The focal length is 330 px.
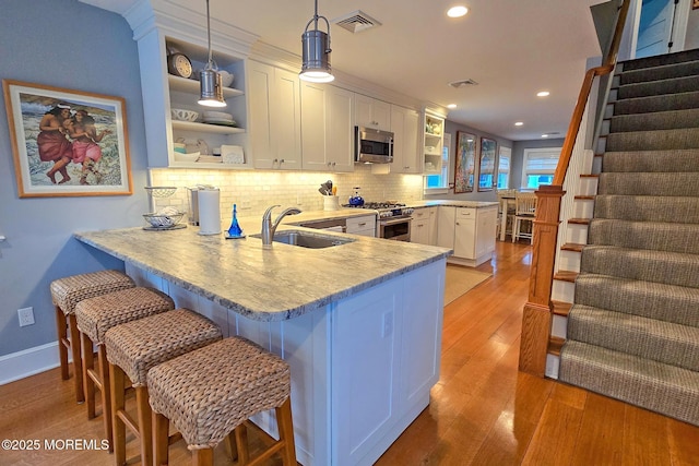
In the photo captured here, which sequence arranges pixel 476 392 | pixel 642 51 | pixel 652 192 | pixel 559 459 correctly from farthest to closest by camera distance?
pixel 642 51 > pixel 652 192 > pixel 476 392 > pixel 559 459

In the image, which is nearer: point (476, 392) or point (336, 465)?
point (336, 465)

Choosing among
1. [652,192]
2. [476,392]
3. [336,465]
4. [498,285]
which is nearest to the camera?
[336,465]

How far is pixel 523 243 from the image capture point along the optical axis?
22.3 feet

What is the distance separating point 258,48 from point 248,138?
31.2 inches

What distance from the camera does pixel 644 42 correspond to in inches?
205

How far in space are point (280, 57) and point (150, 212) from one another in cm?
180

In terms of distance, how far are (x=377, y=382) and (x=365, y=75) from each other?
3455 millimetres

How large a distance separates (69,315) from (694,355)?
11.4 feet

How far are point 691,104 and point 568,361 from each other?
2.95 metres

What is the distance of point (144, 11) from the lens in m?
2.24

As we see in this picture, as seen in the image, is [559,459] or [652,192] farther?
[652,192]

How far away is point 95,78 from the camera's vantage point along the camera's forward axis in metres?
2.29

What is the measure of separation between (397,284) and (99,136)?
233 cm

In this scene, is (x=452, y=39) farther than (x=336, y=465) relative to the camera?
Yes

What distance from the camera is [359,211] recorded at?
3824mm

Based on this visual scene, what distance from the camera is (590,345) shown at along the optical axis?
2.17 m

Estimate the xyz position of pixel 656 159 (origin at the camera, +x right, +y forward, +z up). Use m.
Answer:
(2.56, 2.76, 0.61)

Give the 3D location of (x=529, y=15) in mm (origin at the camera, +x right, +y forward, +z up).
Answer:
(1322, 2439, 1599)

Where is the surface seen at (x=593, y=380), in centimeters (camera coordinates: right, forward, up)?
(148, 201, -89)

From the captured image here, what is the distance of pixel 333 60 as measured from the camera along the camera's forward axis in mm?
3324

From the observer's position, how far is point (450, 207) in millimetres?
5035

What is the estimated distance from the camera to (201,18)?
94.6 inches
